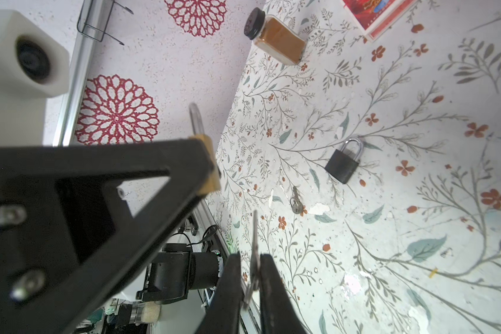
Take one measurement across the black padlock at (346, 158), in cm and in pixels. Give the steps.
Actual size ≈ 3.1 cm
Endpoints: (335, 151), (358, 165)
Size in the image = √((358 − 335)² + (165 − 151)²) = 27 px
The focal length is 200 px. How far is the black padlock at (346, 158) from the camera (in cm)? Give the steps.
Depth = focal length × actual size / size in the image = 200 × 3.1 / 27 = 23.0 cm
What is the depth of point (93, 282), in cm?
6.3
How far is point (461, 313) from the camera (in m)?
0.142
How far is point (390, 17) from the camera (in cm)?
22.5
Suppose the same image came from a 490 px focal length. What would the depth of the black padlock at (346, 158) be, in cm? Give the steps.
Depth = focal length × actual size / size in the image = 490 × 3.1 / 27 = 56.3 cm
